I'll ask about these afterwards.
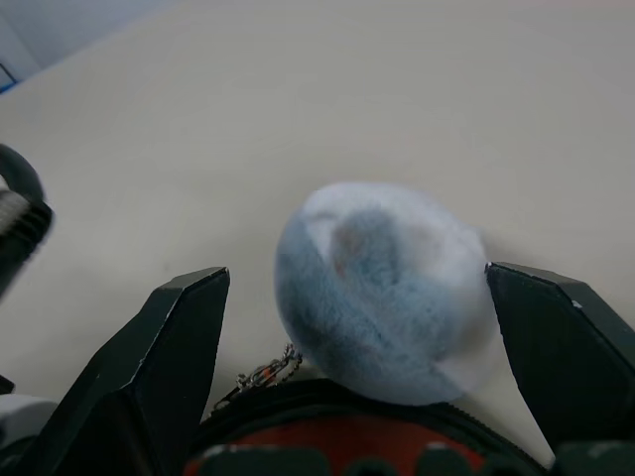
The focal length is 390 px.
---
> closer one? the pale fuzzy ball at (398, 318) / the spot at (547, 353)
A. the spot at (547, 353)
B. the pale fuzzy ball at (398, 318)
A
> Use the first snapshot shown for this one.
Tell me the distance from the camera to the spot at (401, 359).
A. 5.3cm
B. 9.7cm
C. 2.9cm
B
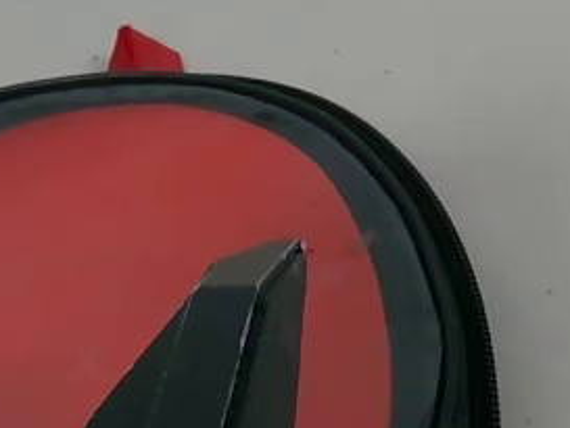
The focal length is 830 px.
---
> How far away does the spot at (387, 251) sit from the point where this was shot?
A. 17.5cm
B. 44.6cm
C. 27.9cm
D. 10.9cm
A
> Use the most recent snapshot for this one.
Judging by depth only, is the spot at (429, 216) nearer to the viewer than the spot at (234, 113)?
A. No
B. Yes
B
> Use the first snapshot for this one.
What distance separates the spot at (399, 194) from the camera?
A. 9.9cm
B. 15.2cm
A
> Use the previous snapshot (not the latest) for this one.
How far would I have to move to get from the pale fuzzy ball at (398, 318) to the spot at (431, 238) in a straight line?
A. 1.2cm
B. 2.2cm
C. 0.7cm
B
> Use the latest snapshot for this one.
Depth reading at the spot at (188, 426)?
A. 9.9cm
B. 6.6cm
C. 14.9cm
B
